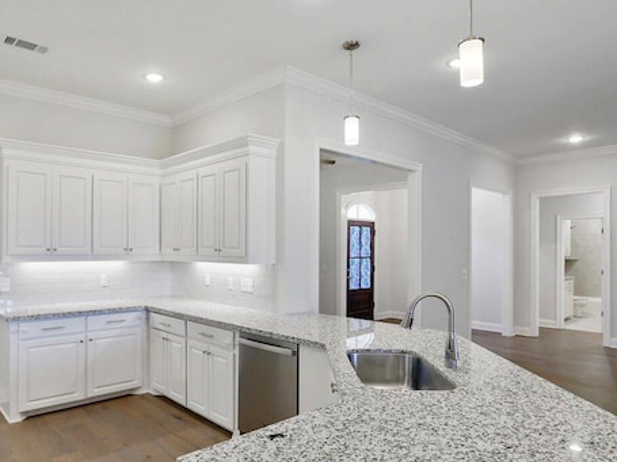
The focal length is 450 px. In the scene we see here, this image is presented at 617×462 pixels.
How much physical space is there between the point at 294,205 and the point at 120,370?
2.23 m

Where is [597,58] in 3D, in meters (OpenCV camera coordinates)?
(2.25, -1.35, 3.81)

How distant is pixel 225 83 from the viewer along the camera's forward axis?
409 cm

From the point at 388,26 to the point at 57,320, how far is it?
136 inches

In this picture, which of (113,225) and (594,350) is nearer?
(113,225)

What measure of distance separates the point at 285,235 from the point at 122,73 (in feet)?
6.57

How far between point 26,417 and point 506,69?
4.96 m

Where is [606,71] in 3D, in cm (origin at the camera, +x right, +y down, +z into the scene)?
(249, -134, 408)

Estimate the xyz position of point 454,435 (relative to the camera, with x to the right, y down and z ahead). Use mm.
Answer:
(417, 592, 1328)

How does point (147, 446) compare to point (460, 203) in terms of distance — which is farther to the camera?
point (460, 203)

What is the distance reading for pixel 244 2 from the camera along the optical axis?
276cm

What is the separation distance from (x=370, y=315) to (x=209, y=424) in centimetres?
557

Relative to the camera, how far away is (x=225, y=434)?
11.1 ft

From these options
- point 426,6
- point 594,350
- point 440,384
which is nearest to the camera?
point 440,384

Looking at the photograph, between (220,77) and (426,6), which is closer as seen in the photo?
(426,6)

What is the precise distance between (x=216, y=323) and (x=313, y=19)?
2.25 metres

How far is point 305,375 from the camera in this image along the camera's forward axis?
2.79 meters

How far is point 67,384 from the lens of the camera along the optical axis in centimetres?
367

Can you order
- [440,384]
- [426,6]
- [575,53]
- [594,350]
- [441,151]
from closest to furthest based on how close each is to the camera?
[440,384], [426,6], [575,53], [441,151], [594,350]

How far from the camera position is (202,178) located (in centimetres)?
405

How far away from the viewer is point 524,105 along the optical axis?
4.93 m

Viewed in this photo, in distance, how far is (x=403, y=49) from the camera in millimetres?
3472

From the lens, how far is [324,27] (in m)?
3.10
